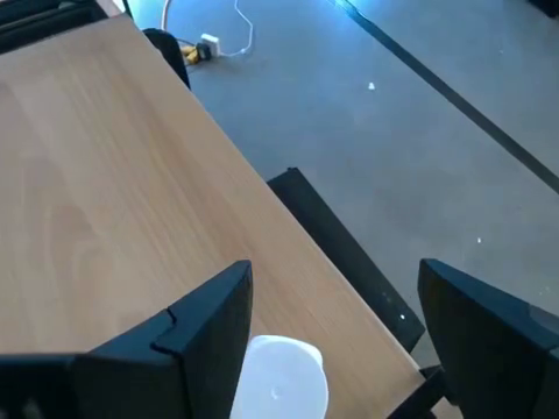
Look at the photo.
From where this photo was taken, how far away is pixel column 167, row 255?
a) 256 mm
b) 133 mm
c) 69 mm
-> a)
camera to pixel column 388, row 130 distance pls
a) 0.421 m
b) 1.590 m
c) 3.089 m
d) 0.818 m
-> b)
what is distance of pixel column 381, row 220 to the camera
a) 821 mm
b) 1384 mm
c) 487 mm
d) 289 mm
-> b)
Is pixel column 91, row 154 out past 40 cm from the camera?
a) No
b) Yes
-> a)
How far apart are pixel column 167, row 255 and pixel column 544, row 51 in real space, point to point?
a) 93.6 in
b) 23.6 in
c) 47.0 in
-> a)
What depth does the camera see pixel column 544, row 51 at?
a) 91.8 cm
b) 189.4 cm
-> b)
